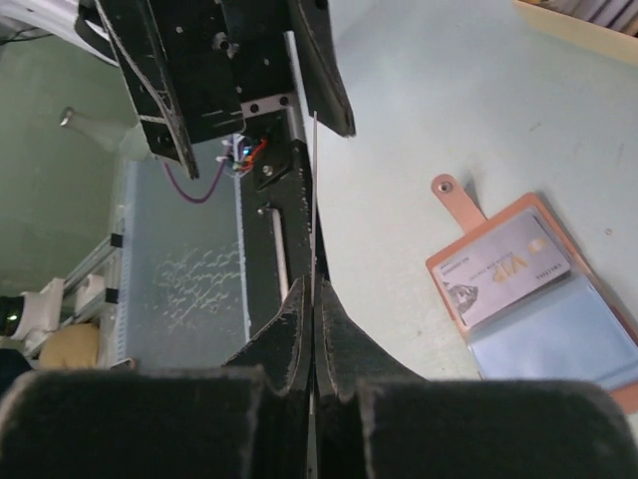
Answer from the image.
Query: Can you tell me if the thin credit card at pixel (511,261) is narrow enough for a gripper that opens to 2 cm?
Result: No
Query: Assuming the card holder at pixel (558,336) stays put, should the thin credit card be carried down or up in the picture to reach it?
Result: Down
